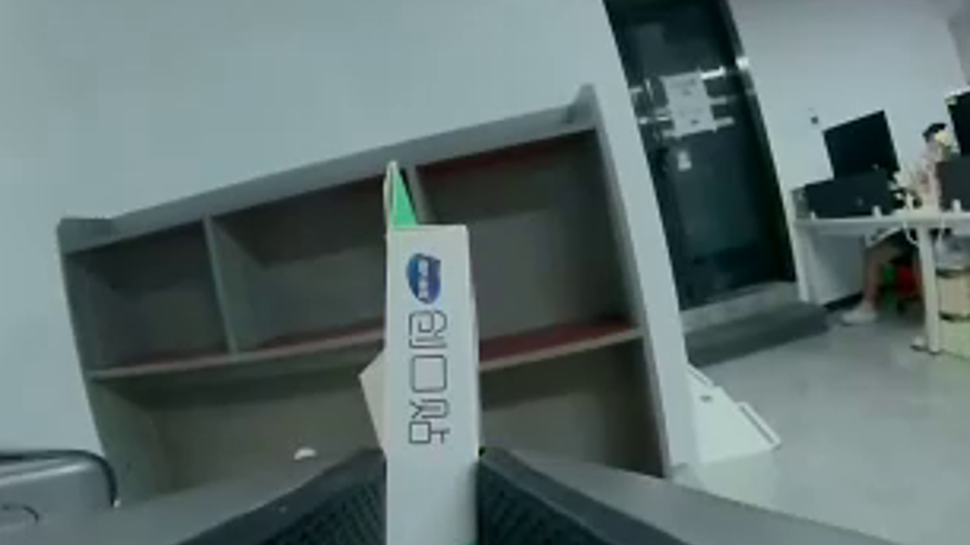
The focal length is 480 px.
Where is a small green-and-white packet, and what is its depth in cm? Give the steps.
Location: (429, 413)
Opposite edges: (381, 422), (476, 420)
Apparent span = √((476 − 381)² + (422 − 420)²) = 95 px
Physical span ≈ 2.2 cm
Distance = focal length × physical span / apparent span = 480 × 2.2 / 95 = 11.1 cm
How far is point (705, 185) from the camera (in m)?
3.045
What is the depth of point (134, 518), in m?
0.067
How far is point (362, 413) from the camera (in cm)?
73.8
